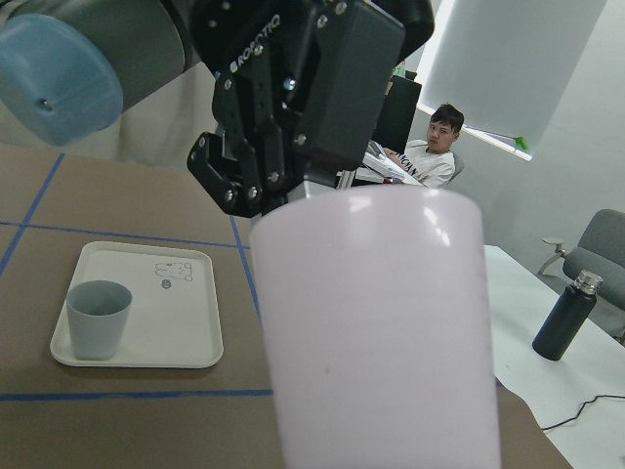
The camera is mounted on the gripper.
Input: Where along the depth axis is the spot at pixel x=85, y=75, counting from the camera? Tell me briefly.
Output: It's 25.1 cm away.
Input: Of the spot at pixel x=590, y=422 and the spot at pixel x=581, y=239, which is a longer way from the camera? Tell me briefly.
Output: I'd go with the spot at pixel x=581, y=239.
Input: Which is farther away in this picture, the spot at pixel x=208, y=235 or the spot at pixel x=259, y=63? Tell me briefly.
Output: The spot at pixel x=208, y=235 sits farther back.
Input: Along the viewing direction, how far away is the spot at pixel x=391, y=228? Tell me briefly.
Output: The camera is 12.2 cm from the spot at pixel x=391, y=228.
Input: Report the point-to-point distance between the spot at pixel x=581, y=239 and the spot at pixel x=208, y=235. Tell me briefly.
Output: That's roughly 227.4 cm.
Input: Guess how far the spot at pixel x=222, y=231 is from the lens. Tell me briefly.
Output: 101.0 cm, roughly.
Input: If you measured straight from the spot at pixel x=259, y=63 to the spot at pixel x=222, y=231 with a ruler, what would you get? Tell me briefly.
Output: Close to 83.4 cm.
